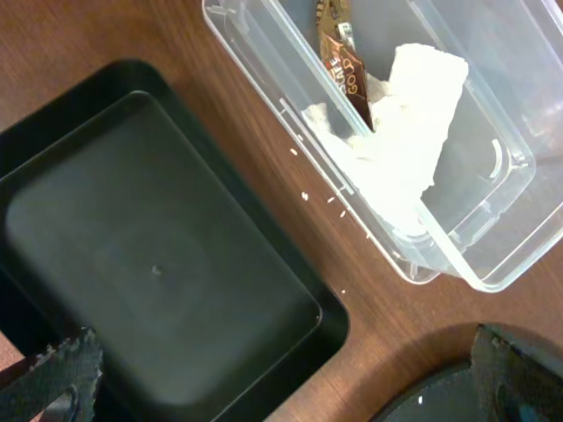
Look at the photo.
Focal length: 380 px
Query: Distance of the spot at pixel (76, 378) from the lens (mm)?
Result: 85 millimetres
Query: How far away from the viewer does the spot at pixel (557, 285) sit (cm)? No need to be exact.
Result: 39 centimetres
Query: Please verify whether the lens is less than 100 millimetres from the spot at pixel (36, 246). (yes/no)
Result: No
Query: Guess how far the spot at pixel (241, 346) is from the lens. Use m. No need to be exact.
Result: 0.32 metres
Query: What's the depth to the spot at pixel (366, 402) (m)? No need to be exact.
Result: 0.34 metres
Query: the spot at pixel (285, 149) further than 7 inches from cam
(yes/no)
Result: Yes
